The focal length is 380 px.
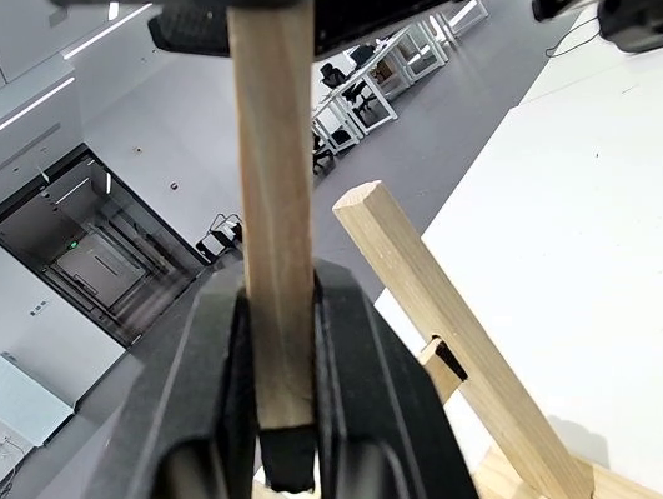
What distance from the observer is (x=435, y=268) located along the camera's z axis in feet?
0.700

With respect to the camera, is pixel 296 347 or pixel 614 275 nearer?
pixel 296 347

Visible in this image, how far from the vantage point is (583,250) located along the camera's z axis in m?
0.413

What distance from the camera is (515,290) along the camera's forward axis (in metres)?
0.436

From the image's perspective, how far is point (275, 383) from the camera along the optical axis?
76mm

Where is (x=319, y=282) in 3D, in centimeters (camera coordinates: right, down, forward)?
(-0.3, 0.7, 7.8)

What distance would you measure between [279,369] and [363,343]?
22 mm

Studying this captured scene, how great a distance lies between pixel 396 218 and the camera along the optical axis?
20.8 centimetres

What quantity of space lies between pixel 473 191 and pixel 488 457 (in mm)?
503

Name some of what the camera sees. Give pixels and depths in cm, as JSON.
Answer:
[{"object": "wooden leg", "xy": [272, 134], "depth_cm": 6.5}]

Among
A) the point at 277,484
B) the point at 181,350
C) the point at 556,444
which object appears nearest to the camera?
the point at 181,350

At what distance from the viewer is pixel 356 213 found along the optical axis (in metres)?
0.212

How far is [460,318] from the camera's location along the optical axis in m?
0.215

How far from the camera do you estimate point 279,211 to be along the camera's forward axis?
0.067 meters

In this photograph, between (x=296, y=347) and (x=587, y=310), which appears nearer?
(x=296, y=347)

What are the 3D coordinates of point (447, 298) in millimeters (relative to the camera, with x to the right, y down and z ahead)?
(64, 27, 214)

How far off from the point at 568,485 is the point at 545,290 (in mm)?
220
